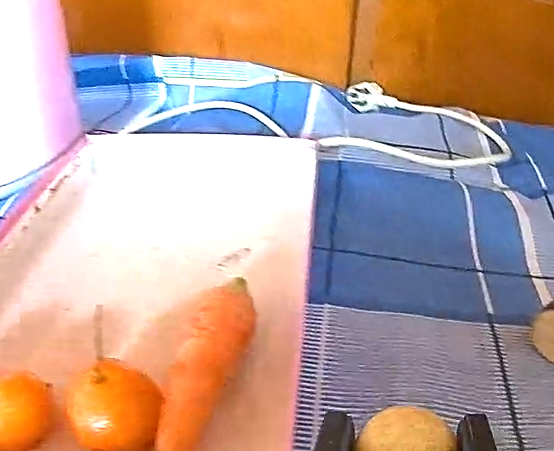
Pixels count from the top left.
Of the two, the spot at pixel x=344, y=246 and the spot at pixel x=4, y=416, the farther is the spot at pixel x=344, y=246.
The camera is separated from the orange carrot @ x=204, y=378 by 207 millimetres.
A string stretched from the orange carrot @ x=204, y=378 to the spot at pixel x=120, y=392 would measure 35 millimetres.
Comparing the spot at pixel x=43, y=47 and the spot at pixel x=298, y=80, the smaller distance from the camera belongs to the spot at pixel x=43, y=47.
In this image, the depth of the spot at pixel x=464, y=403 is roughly 221 millimetres.
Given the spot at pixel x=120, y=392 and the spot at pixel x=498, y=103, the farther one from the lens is the spot at pixel x=498, y=103.
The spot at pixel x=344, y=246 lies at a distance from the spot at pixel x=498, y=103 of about 314 millimetres.
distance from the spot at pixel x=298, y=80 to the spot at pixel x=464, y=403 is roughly 384 millimetres
